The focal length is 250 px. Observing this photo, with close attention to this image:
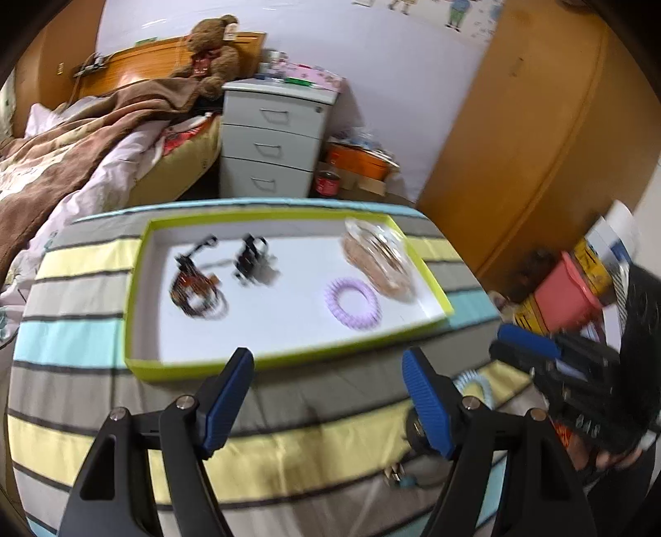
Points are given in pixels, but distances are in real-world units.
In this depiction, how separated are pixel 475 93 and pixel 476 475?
1392mm

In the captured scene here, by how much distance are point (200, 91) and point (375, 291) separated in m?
1.01

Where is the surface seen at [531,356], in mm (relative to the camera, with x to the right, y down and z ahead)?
(135, 48, 123)

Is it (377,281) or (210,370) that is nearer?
(210,370)

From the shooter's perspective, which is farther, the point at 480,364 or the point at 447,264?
the point at 447,264

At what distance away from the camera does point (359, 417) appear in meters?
0.17

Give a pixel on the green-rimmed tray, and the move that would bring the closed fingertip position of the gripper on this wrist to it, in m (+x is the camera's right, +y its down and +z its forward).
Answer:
(198,368), offset (-0.081, 0.019, 0.010)

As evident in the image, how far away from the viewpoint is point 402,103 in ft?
3.35

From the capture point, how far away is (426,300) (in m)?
0.26

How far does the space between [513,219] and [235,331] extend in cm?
76.4

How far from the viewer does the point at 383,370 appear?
203 millimetres

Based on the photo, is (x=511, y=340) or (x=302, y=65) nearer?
(x=511, y=340)

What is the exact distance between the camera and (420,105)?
1.01 metres

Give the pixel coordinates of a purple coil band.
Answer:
[352,302]

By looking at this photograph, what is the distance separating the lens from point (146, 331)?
162 mm

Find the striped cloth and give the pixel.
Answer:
(289,455)

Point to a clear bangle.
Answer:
[378, 258]

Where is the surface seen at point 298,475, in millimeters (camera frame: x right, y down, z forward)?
(-19, 127, 134)

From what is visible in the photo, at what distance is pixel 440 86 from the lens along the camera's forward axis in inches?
35.61

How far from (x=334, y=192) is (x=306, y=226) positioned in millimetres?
871

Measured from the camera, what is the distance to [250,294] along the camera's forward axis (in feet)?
0.71
